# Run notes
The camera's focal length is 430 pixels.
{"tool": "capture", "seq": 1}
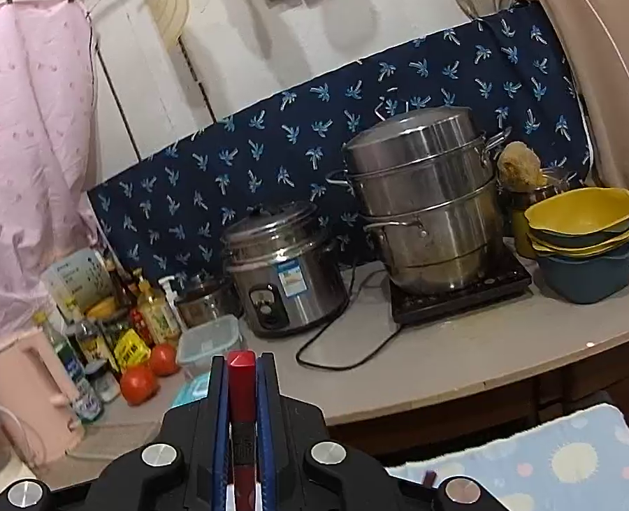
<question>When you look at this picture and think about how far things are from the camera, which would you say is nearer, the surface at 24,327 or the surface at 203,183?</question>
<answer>surface at 24,327</answer>
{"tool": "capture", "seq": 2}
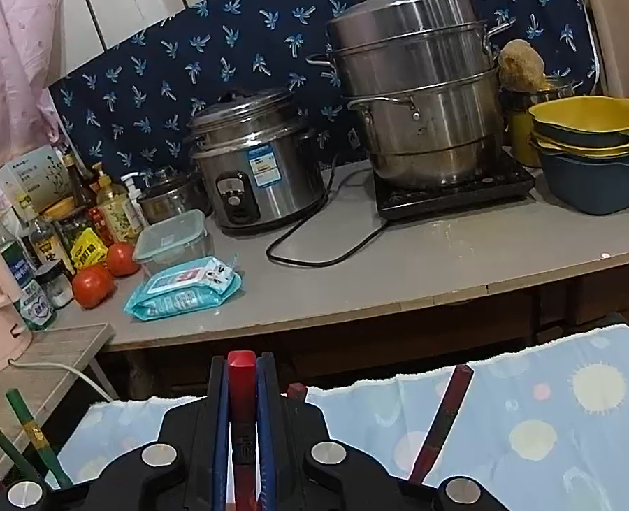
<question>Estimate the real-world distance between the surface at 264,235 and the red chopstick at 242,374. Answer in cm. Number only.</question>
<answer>76.2</answer>
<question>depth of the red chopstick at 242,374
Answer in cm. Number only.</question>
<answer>10.1</answer>
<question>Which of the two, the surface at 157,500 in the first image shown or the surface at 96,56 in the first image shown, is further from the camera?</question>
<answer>surface at 96,56 in the first image shown</answer>
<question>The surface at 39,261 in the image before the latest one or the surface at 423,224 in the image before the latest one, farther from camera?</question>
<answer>surface at 39,261 in the image before the latest one</answer>
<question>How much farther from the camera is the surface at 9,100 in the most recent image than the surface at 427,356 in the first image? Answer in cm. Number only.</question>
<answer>16.5</answer>
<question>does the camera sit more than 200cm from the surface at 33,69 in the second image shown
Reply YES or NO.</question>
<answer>NO</answer>
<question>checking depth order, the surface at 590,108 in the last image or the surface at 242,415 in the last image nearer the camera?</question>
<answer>surface at 242,415 in the last image</answer>
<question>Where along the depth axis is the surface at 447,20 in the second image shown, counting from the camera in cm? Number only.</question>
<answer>58.2</answer>
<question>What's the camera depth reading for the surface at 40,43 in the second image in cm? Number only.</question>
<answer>93.7</answer>
